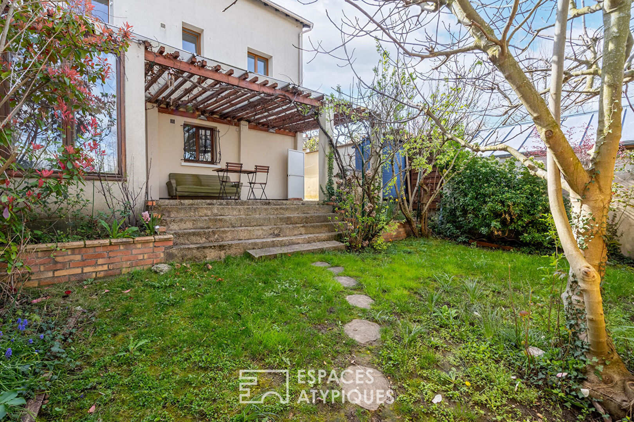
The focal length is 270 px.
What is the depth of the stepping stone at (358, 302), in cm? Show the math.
Endpoints: (346, 297), (372, 303)
True span ≈ 28.1 cm
Span in the image = √((372 − 346)² + (303 − 297)²) = 27 px
Depth = focal length × true span ÷ span in the image = 270 × 28.1 ÷ 27 = 281.0 cm
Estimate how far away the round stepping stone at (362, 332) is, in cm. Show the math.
Endpoints: (344, 326), (380, 337)
True span ≈ 31.7 cm
Span in the image = √((380 − 344)² + (337 − 326)²) = 38 px
Depth = focal length × true span ÷ span in the image = 270 × 31.7 ÷ 38 = 225.2 cm
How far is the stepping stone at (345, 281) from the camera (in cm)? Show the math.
Endpoints: (335, 279), (356, 281)
True span ≈ 26.8 cm
Span in the image = √((356 − 335)² + (281 − 279)²) = 21 px
Depth = focal length × true span ÷ span in the image = 270 × 26.8 ÷ 21 = 344.6 cm
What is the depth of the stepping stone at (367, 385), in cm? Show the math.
Endpoints: (342, 391), (392, 391)
True span ≈ 30.2 cm
Span in the image = 392 − 342 = 50 px
Depth = focal length × true span ÷ span in the image = 270 × 30.2 ÷ 50 = 163.1 cm
